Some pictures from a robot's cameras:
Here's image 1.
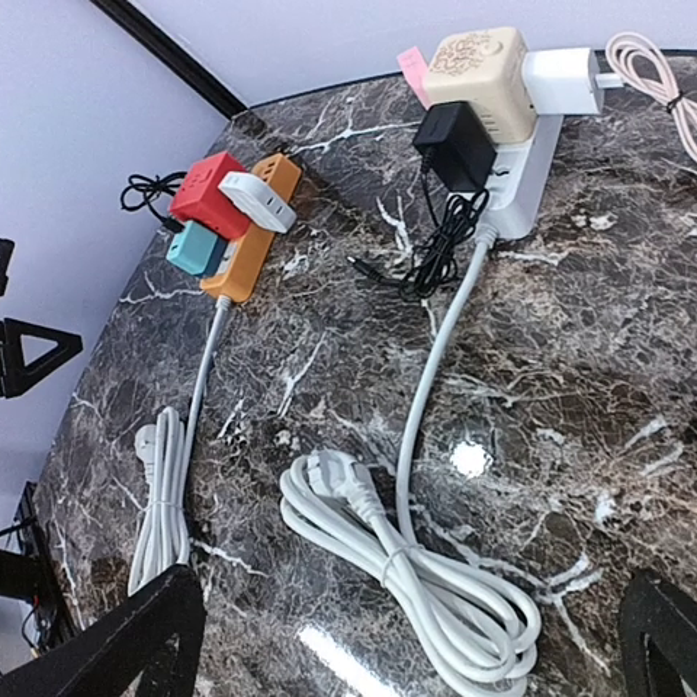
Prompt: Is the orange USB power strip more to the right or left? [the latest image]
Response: left

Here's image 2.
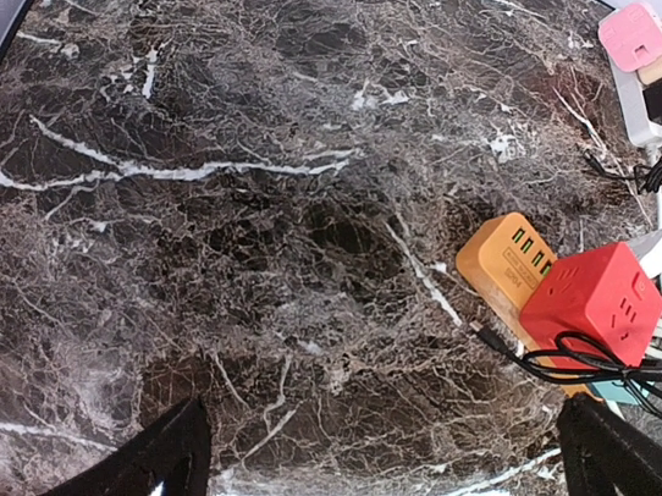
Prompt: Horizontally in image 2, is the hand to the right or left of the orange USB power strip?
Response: left

